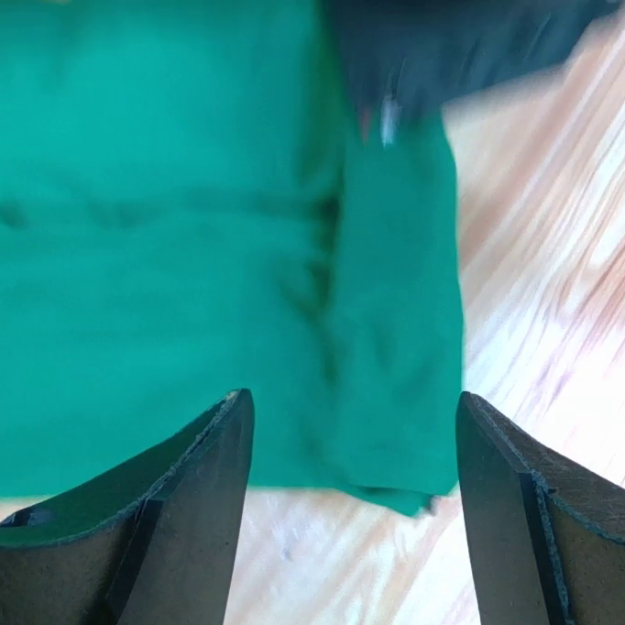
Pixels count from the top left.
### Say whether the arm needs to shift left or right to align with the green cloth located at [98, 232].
left

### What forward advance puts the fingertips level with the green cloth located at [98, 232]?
approx. 11.9 centimetres

